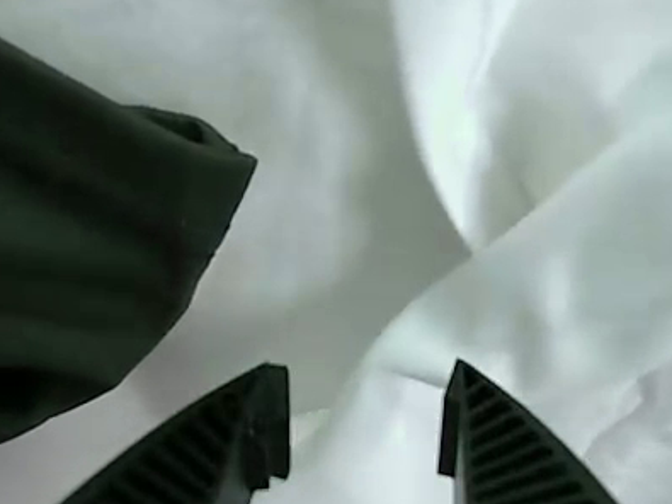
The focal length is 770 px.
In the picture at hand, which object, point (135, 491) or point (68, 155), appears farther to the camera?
point (68, 155)

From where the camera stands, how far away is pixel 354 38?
0.13 meters

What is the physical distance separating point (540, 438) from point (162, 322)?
0.232 feet

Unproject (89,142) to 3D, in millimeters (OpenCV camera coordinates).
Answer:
(-38, -17, 120)

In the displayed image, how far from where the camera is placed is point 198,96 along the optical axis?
0.13m

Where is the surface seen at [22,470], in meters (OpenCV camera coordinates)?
(-0.073, 0.051, 0.176)

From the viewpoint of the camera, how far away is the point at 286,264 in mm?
152

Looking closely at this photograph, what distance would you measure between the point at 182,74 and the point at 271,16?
18mm

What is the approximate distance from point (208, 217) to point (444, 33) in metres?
0.05

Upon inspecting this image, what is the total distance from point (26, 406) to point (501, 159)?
0.10 meters

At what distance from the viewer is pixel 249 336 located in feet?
0.53

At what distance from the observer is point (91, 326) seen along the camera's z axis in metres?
0.14

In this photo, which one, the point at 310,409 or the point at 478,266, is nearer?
the point at 478,266

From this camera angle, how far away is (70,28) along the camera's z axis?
0.12 m

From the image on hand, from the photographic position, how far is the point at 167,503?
96mm

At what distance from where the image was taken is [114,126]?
118 millimetres

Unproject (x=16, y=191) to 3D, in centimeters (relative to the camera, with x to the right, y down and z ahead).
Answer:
(-5.1, -1.0, 12.4)

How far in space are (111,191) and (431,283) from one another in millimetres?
67

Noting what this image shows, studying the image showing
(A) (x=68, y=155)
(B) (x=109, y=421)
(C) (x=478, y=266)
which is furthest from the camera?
(B) (x=109, y=421)

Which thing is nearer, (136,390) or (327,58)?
(327,58)

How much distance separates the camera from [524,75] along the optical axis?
0.445ft

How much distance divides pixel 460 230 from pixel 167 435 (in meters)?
0.07

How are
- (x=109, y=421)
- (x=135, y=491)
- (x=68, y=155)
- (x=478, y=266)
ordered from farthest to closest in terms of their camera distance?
(x=109, y=421), (x=478, y=266), (x=68, y=155), (x=135, y=491)
